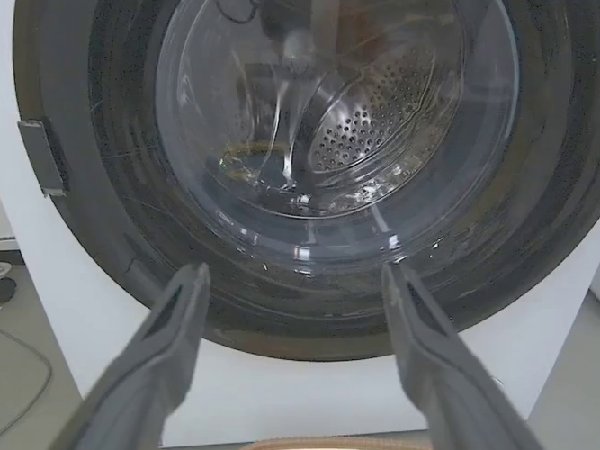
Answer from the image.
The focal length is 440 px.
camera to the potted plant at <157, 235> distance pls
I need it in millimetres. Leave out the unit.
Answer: not visible
What's the depth of point <297, 162> in this frame, in millimetres? Leave out the unit.
Answer: 444
How far is the round black door at <335, 108> from me, looking through this camera, in millimetres? Leave out the unit.
Answer: 420
